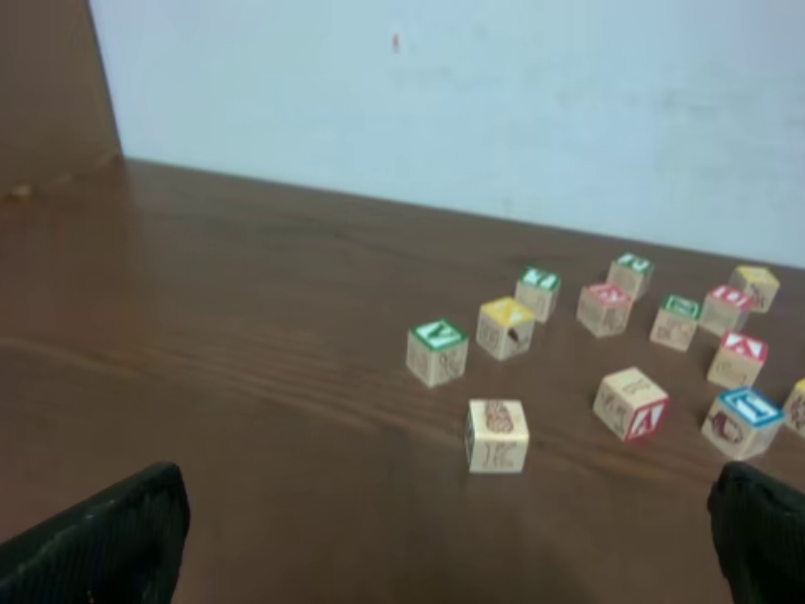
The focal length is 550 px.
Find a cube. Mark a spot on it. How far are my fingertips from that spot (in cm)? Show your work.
Where the fingertips would meet: pixel (438, 495), depth: about 9.5 cm
Cube: pixel (498, 435), depth: about 29.3 cm
Forward = object depth - fingertip depth = 29.3 - 9.5 = 19.8 cm
Right of the fingertips: about 3.0 cm
Down from the fingertips: about 3.8 cm
Straight-line distance = sqrt(forward^2 + right^2 + down^2) = sqrt(19.8^2 + 3.0^2 + 3.8^2) = 20.4 cm
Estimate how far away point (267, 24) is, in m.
0.57
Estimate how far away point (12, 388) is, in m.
0.33
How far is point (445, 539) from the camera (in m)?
0.27
